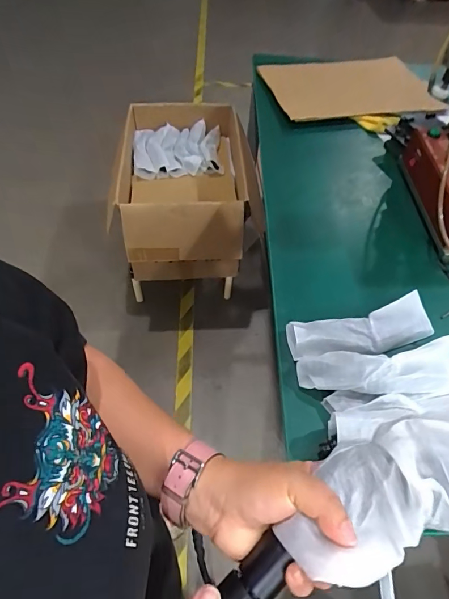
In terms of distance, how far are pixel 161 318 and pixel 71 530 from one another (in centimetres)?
138.4

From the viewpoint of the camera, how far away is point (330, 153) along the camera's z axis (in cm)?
105.8

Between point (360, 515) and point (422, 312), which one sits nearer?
point (360, 515)

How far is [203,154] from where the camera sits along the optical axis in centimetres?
148.3

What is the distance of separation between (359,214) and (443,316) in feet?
1.050

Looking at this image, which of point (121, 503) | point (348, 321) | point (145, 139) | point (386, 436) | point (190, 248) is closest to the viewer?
point (121, 503)

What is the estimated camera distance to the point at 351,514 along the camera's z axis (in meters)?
0.271

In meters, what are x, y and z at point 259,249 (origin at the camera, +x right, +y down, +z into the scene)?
(0.156, -0.219, 1.724)

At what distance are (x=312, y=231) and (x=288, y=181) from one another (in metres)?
0.190

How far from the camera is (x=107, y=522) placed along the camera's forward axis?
21.1 cm

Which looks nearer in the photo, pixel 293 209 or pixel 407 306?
pixel 407 306

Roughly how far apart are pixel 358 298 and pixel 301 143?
52.8cm

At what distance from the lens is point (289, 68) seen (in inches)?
50.67

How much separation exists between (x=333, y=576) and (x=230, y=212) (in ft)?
3.316

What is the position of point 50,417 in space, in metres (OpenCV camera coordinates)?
(-0.092, 0.063, 0.208)

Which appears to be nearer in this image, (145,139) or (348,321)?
(348,321)

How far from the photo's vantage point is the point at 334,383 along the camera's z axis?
2.086 ft

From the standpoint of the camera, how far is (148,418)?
33.2 centimetres

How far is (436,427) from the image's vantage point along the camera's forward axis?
283mm

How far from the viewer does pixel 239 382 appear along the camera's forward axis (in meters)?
1.413

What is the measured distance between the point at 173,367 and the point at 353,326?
892 mm

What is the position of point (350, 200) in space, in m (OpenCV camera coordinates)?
(0.314, -0.247, 0.978)

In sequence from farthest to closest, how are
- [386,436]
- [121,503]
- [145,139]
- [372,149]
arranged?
1. [145,139]
2. [372,149]
3. [386,436]
4. [121,503]
